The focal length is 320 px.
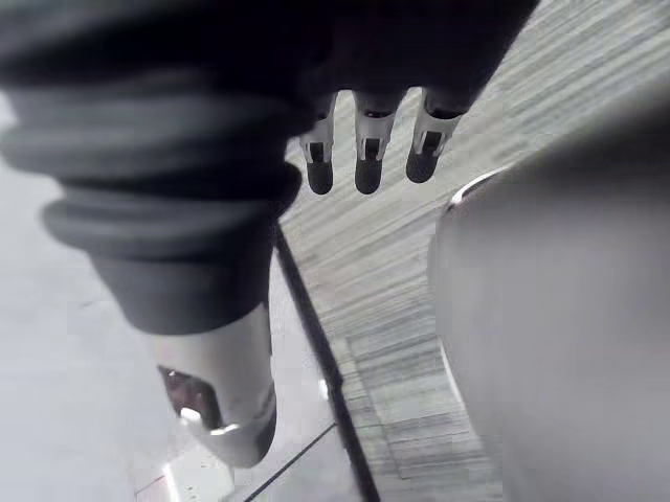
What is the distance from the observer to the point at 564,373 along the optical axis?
10.2 cm

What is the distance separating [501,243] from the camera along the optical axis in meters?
0.103

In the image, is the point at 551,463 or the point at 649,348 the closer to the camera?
the point at 649,348

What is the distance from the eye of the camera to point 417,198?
2.251 feet

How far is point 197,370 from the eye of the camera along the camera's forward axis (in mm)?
55

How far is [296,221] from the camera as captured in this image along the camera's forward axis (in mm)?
850

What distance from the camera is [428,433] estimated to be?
2.199 ft

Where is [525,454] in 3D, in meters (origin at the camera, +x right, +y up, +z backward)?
(0.074, -0.072, -0.116)

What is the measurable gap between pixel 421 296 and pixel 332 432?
387 mm

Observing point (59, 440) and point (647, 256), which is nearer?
point (647, 256)

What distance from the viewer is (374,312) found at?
0.734 metres

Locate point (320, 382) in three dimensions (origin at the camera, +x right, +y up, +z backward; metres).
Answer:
(-0.015, -0.303, -0.788)

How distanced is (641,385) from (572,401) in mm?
20

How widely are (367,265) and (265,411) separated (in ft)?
2.244

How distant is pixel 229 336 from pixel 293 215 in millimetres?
815

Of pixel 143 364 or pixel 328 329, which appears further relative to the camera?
pixel 328 329

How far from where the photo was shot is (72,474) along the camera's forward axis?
1.167ft

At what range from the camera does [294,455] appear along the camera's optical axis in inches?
24.80

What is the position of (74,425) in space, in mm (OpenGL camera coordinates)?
(-307, -199, -378)

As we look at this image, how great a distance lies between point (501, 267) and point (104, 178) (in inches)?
4.03

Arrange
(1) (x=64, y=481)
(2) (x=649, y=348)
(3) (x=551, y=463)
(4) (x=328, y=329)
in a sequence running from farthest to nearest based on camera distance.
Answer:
1. (4) (x=328, y=329)
2. (1) (x=64, y=481)
3. (3) (x=551, y=463)
4. (2) (x=649, y=348)

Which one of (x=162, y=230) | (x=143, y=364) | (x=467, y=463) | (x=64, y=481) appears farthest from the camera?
(x=467, y=463)

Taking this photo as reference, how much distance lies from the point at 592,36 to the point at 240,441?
0.803 metres
